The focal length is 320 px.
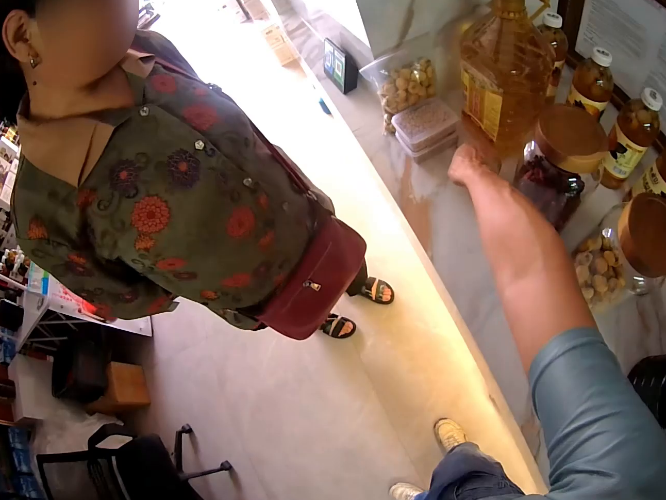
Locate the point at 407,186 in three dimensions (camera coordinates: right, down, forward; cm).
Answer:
(14.5, -12.5, 60.6)

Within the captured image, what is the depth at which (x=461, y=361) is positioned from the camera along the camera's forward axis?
1189mm

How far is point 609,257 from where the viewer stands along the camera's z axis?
0.336 metres

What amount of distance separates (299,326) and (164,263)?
13.31 inches

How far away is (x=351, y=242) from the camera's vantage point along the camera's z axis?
650mm

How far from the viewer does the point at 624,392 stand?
127 millimetres

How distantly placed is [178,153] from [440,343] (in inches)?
46.61

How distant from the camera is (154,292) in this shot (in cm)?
49.7

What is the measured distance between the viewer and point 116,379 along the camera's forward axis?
1.324 metres

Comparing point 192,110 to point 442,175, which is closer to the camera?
point 192,110

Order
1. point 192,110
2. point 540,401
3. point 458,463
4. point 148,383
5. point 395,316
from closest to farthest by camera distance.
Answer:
1. point 540,401
2. point 192,110
3. point 458,463
4. point 395,316
5. point 148,383

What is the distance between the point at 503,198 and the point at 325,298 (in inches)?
16.03

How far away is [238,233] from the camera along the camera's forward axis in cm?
42.9

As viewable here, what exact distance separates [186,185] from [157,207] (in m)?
0.045

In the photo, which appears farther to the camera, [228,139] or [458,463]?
[458,463]

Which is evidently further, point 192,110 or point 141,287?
point 141,287

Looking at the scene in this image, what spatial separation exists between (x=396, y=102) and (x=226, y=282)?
0.455 m

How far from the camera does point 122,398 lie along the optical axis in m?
1.270

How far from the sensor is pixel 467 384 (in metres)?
1.146

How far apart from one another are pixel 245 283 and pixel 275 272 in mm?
57

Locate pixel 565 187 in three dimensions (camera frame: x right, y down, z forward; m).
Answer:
(0.338, -0.090, 0.368)

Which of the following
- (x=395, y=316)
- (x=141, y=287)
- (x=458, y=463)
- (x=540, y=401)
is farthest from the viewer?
(x=395, y=316)

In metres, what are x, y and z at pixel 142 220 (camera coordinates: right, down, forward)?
(-0.231, -0.033, 0.332)
